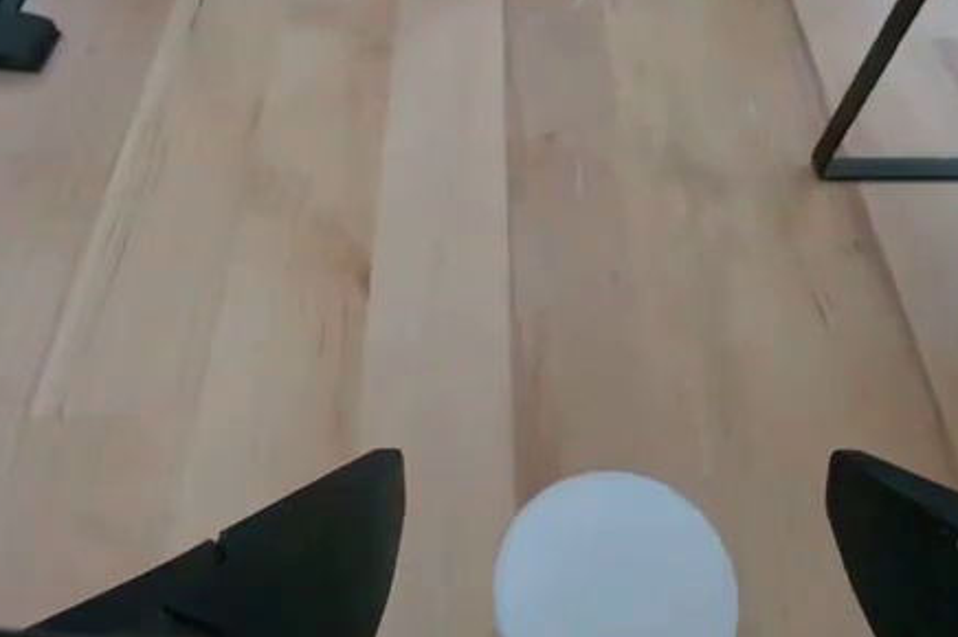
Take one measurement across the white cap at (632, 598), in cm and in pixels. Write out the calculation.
Actual span: about 4.3 cm
Edges: (495, 598), (737, 598)
Span in the image = 737 - 495 = 242 px
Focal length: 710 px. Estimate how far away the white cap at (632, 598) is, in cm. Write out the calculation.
Distance = focal length * actual span / span in the image = 710 * 4.3 / 242 = 12.6 cm
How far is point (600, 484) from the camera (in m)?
0.135
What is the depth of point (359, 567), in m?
0.087
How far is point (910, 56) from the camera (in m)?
0.322
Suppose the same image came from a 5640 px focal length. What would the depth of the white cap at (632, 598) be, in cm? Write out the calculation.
Distance = focal length * actual span / span in the image = 5640 * 4.3 / 242 = 100.2 cm
